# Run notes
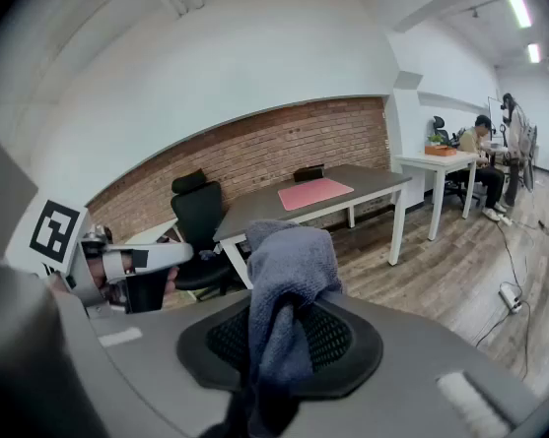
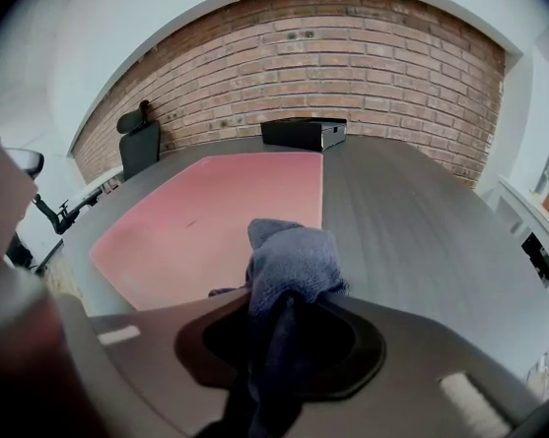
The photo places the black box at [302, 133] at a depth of 394 mm.
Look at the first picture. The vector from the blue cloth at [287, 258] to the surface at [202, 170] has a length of 1491 mm.
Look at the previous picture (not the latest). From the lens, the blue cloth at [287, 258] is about 94 mm away.
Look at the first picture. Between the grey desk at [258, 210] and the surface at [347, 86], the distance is 1364 mm.
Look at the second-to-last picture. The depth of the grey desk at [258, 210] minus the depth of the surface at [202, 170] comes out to -412 mm.
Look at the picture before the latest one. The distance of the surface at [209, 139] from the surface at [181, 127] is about 266 mm.
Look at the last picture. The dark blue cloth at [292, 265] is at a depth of 87 mm.
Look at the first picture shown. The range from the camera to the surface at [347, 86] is 974 mm.
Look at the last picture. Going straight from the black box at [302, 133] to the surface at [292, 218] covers 331 mm.
